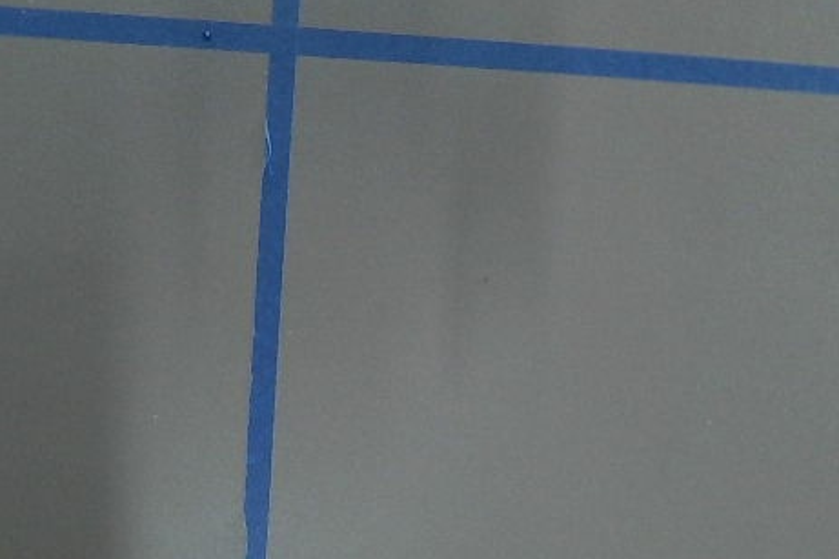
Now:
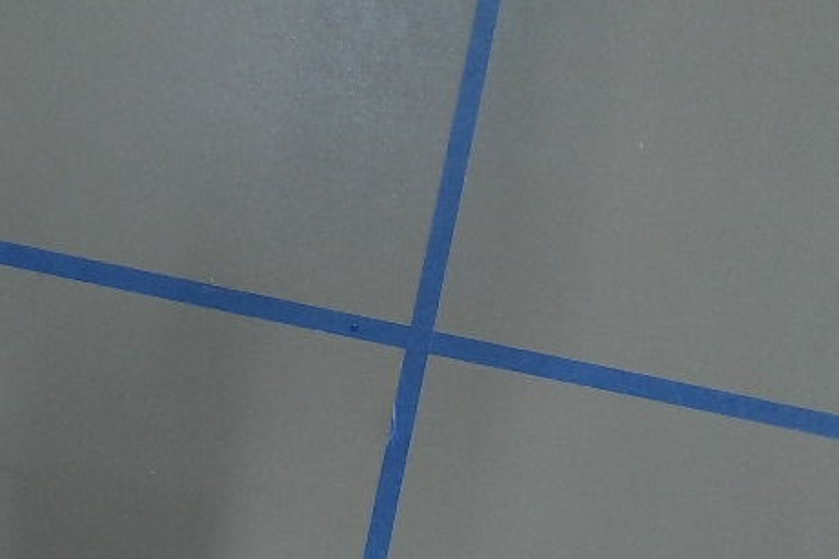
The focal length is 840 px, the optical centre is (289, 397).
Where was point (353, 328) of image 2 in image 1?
[206, 37]
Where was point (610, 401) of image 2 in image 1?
[508, 81]
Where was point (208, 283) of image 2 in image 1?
[28, 7]
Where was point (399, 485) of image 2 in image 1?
[284, 212]
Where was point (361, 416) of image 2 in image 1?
[230, 139]
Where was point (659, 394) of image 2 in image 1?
[563, 65]
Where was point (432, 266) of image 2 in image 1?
out of view
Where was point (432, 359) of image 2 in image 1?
[302, 61]
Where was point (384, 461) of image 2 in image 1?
[264, 188]
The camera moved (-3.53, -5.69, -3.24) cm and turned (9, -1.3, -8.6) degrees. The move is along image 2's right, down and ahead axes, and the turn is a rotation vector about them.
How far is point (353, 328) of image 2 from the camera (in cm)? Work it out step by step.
In image 1: (206, 37)
Lens distortion: small
With the camera's turn undone = (206, 37) rotated by (-9, 1.3, 8.6) degrees = (271, 178)
Parallax in y = 178 - 328 = -150 px
Pixels from centre = 178 - 397 = -219 px
Depth = (focal length * move down - pixels from centre * move ahead) / parallax = (840 * (-5.69) - (-219) * (-3.24)) / (-150) = (-4779.6 - 709.56) / (-150) = -5489.16 / (-150) = 36.6 cm
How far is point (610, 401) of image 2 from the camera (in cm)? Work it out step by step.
In image 1: (508, 81)
Lens distortion: small
With the camera's turn undone = (508, 81) rotated by (-9, 1.3, 8.6) degrees = (553, 258)
Parallax in y = 258 - 401 = -143 px
Pixels from centre = 258 - 397 = -139 px
Depth = (focal length * move down - pixels from centre * move ahead) / parallax = (840 * (-5.69) - (-139) * (-3.24)) / (-143) = (-4779.6 - 450.36) / (-143) = -5229.96 / (-143) = 36.6 cm
